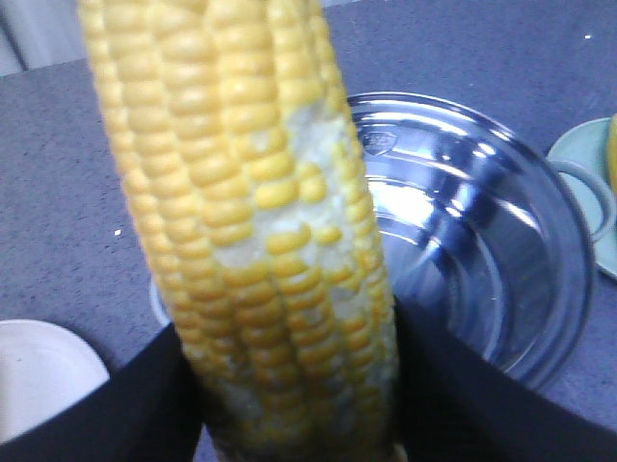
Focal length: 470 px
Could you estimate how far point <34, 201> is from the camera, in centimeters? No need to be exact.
48 centimeters
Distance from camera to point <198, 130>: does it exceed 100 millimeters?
no
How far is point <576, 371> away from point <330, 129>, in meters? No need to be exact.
0.38 meters
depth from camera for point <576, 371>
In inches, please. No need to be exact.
15 inches
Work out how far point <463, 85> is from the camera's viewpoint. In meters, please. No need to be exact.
0.52 meters
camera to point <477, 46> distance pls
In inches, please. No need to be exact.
22 inches
